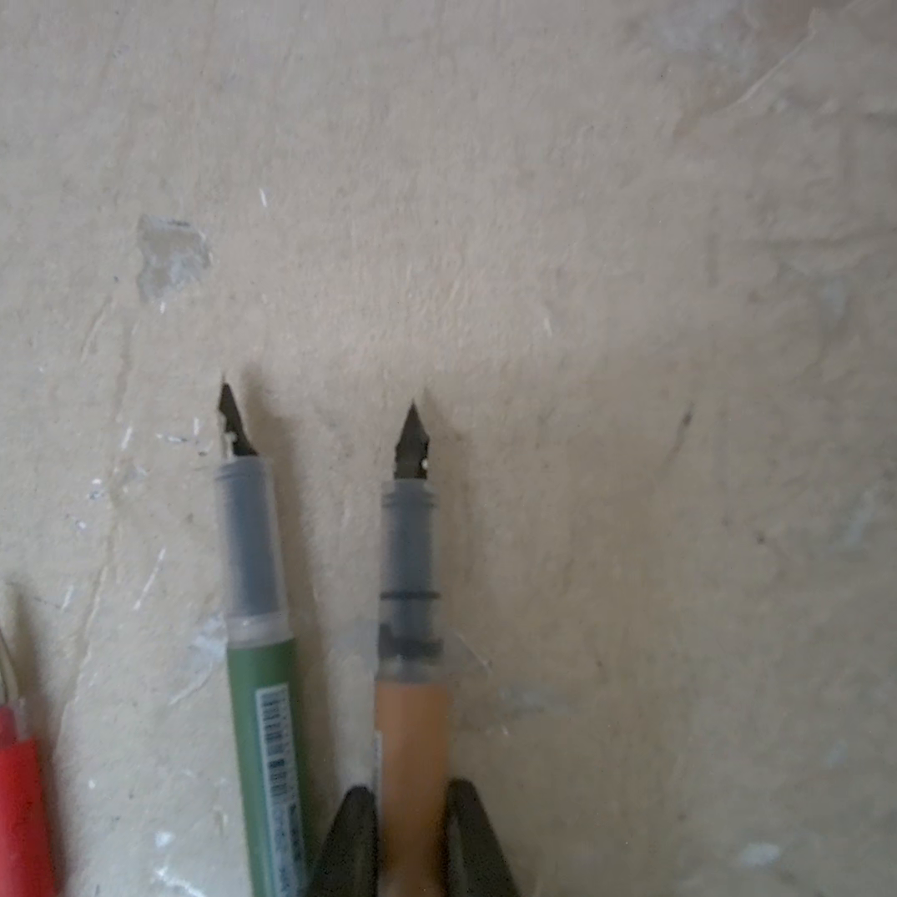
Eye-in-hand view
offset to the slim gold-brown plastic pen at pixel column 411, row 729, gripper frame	0 centimeters right, 2 centimeters up, 0 centimeters back.
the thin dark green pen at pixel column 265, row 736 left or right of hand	Left.
